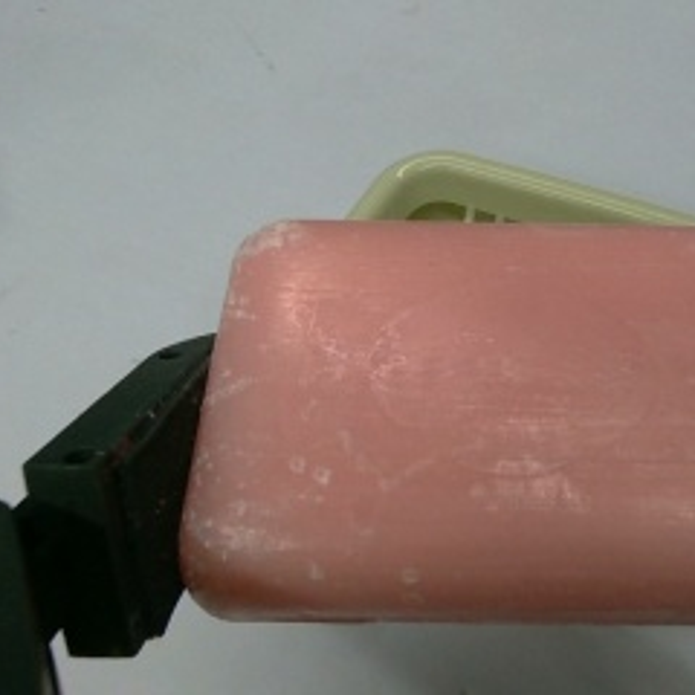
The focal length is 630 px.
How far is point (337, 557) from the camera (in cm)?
6.3
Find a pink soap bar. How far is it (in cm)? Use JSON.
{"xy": [511, 441], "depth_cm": 6.9}
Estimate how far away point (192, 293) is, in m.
0.216
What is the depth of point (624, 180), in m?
0.220
